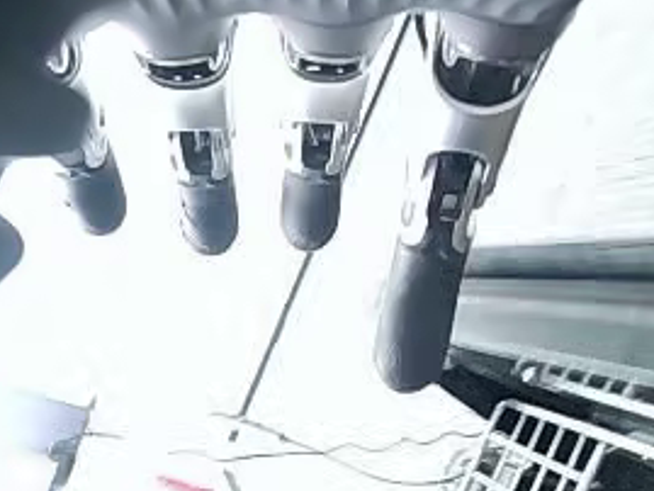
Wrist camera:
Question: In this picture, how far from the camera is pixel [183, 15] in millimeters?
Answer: roughly 91 mm

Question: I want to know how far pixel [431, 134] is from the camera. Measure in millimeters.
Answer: roughly 142 mm

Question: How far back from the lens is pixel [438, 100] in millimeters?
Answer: roughly 136 mm

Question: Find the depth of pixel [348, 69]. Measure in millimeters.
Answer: roughly 150 mm

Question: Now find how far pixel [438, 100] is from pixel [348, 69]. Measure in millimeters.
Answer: roughly 22 mm

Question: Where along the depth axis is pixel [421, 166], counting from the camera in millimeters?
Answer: roughly 147 mm

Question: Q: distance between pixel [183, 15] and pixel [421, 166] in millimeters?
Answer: roughly 67 mm

